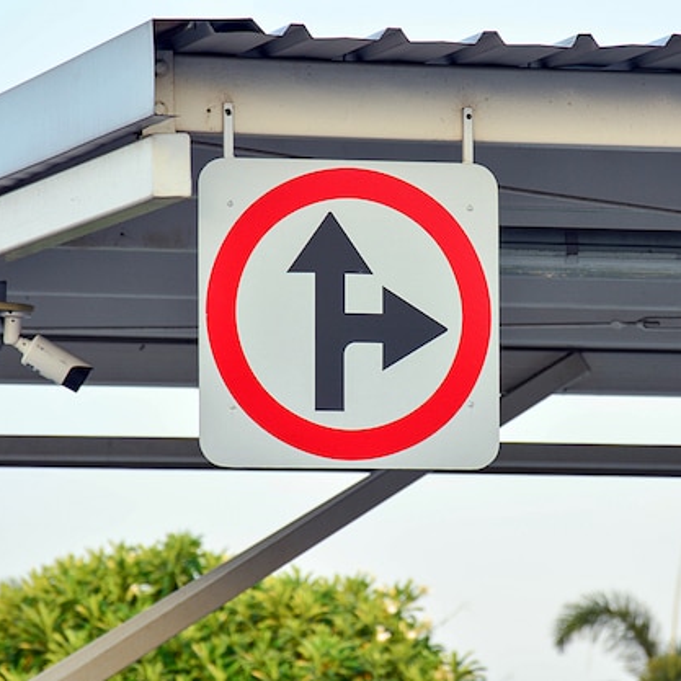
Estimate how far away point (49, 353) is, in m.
10.374
